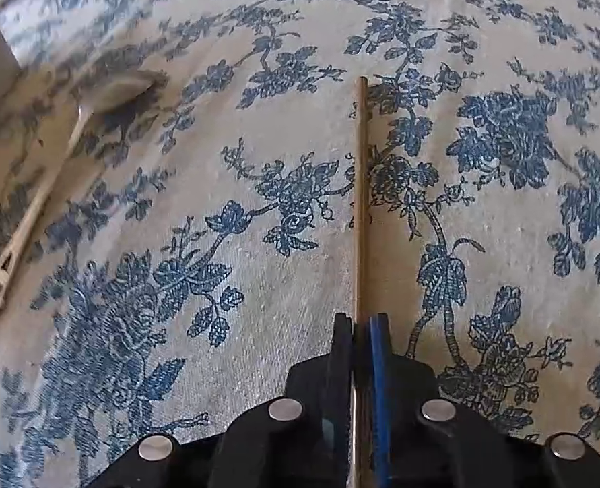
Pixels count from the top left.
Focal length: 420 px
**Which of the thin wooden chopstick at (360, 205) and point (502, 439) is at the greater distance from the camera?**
The thin wooden chopstick at (360, 205).

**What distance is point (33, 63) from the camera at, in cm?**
26 centimetres.

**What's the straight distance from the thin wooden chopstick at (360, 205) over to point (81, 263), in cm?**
12 centimetres.

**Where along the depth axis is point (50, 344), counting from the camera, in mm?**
142 millimetres.

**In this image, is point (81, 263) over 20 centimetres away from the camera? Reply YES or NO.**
NO.

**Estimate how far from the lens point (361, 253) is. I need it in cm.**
14 centimetres.

